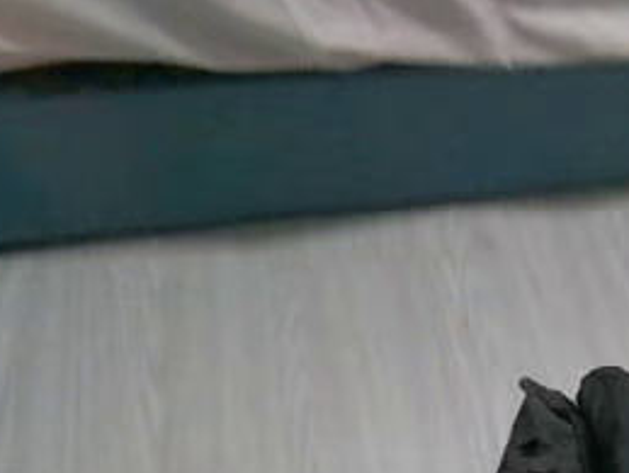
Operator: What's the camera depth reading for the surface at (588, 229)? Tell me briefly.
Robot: Roughly 102.8 centimetres.
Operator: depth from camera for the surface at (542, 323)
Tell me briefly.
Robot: 94.4 centimetres.
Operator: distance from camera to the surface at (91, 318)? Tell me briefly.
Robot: Somewhere near 97.5 centimetres.
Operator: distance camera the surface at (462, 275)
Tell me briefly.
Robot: About 99.1 centimetres from the camera.
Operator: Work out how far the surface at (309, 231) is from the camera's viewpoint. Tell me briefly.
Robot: 104.6 centimetres from the camera.
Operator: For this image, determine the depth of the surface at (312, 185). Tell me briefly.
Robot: It's 99.5 centimetres away.
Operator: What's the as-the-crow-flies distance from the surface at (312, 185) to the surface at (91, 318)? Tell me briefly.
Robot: About 24.3 centimetres apart.
